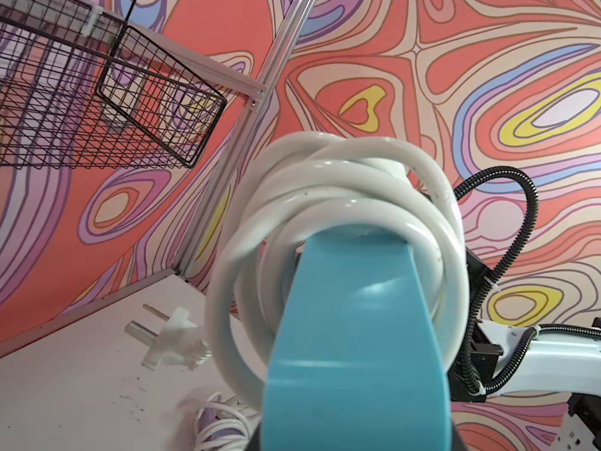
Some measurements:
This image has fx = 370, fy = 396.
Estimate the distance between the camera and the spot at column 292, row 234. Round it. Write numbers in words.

ten centimetres

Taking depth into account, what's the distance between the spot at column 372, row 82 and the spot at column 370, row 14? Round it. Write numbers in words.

thirteen centimetres

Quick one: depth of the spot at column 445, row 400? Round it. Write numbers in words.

six centimetres

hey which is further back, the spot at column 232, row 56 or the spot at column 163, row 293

the spot at column 163, row 293

